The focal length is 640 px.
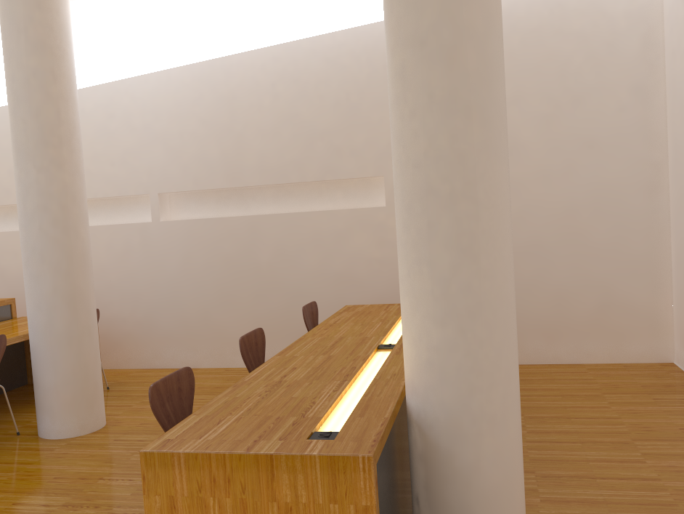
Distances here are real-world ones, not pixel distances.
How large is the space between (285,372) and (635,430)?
2.10 meters

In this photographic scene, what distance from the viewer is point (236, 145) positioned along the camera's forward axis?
5752 mm

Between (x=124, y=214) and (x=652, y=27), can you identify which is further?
(x=124, y=214)

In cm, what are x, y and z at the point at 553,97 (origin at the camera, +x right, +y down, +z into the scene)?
(169, -128, 515)

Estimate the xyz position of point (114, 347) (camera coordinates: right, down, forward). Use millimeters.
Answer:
(-2180, 862, 6163)

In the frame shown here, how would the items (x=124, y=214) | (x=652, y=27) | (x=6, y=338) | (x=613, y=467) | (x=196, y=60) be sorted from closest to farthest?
(x=613, y=467)
(x=6, y=338)
(x=652, y=27)
(x=196, y=60)
(x=124, y=214)

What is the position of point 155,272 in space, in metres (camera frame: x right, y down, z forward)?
(-1.75, 0.15, 6.02)

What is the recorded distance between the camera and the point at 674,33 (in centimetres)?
469

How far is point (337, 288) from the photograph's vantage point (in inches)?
222

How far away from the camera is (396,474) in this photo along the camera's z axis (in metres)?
2.41

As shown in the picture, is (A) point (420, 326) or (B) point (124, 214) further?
(B) point (124, 214)

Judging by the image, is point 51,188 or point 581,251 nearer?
point 51,188

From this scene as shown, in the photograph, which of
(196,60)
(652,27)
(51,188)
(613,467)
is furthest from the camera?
(196,60)

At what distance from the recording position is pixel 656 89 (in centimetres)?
499

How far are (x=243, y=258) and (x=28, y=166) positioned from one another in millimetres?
2148

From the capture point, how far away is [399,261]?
2396 millimetres

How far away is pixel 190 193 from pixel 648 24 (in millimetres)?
4142

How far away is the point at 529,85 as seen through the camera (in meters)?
5.18

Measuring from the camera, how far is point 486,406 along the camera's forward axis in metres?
2.25

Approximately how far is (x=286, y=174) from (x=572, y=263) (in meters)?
2.52

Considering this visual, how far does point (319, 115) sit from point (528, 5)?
6.24 feet

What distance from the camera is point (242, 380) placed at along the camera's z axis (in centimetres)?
289

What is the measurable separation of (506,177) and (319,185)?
3.65 metres
